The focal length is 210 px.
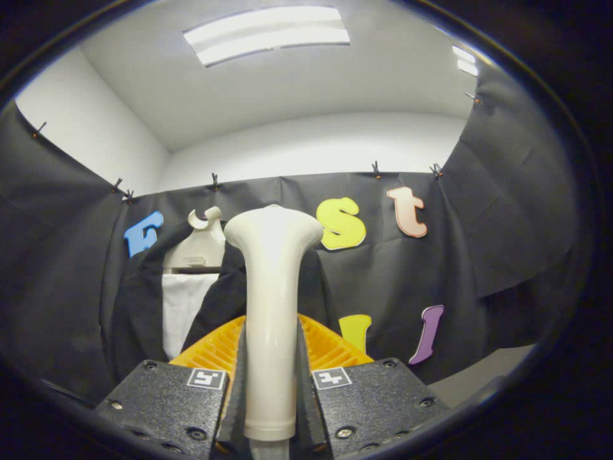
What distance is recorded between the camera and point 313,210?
861 mm

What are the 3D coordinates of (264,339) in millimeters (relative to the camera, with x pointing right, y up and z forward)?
(-21, -70, 98)

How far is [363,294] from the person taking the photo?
690 millimetres

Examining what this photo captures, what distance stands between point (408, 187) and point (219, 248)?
37.93 inches

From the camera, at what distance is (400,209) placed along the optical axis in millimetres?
868

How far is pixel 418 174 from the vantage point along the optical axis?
995 mm

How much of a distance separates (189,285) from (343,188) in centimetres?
81.2

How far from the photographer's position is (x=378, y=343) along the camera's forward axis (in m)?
0.60

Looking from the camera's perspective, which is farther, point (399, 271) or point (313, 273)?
point (399, 271)

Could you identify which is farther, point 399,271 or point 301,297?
point 399,271

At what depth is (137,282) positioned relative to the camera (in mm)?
241

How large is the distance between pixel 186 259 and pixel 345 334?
1.891 feet

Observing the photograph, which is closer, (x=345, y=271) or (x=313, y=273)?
(x=313, y=273)

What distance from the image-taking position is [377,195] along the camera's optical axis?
0.92 m

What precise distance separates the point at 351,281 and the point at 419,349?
0.47 meters

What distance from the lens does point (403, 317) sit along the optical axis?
650 millimetres

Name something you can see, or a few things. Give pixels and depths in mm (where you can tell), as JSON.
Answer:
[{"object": "garment steamer", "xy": [271, 306]}, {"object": "dark jacket", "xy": [141, 300], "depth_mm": 227}, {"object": "white shirt", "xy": [182, 310], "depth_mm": 249}, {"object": "hanger", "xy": [198, 246]}, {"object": "small black-and-white square marker", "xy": [205, 378]}]

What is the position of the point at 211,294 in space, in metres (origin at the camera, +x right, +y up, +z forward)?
(-0.123, -0.099, 0.240)
